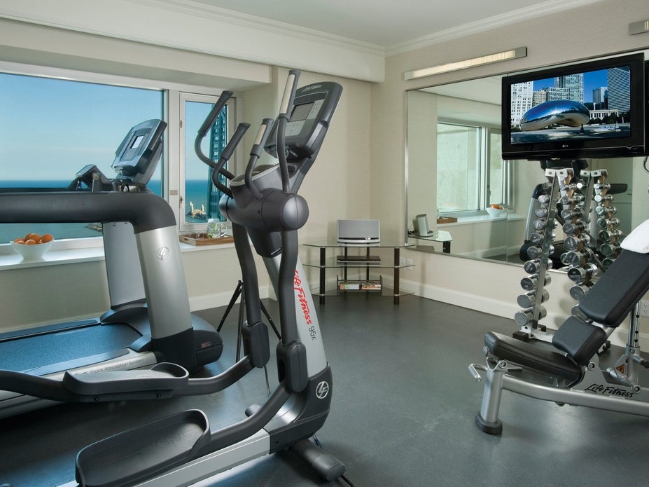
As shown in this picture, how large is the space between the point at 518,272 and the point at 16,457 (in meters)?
3.67

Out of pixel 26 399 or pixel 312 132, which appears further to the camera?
pixel 26 399

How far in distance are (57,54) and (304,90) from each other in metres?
2.45

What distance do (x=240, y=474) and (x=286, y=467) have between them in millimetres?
188

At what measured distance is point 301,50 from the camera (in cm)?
477

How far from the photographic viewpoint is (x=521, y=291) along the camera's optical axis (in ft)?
14.2

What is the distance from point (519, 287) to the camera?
4.34 m

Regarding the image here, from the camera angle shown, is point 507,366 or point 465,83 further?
point 465,83

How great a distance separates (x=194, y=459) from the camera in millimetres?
1853

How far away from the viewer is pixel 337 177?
17.4ft

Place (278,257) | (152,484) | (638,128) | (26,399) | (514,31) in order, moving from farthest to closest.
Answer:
(514,31), (638,128), (26,399), (278,257), (152,484)

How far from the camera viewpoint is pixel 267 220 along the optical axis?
1915 millimetres

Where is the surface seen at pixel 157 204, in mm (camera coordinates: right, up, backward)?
(-921, 217, -2926)

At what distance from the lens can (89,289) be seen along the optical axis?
408 cm

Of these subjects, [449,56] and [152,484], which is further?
[449,56]

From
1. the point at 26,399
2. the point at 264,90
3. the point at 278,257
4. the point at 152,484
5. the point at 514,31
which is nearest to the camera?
the point at 152,484

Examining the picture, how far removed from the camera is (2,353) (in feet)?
9.48

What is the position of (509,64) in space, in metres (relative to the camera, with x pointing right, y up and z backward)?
(1.52, 1.47, -4.28)

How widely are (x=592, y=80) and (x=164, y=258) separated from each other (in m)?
2.99

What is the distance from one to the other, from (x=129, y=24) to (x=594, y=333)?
11.9 feet

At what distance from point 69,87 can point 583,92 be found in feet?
13.2

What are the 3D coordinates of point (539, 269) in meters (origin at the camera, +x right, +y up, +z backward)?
(1.57, -0.19, -3.81)

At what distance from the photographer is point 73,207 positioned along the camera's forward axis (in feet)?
7.71
